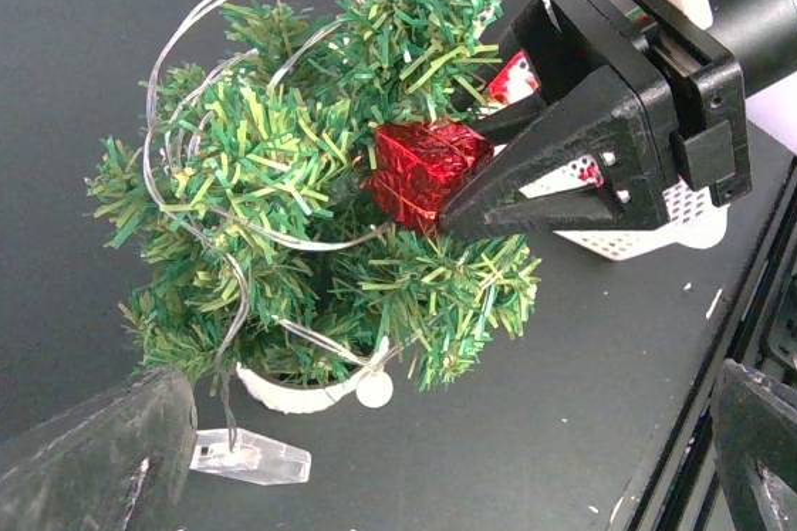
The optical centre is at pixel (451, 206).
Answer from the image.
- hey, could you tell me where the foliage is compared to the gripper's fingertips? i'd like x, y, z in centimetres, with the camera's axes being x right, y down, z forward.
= (-6.2, -4.9, 8.1)
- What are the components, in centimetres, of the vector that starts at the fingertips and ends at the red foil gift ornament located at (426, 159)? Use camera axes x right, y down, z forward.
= (-0.9, -4.9, 9.3)
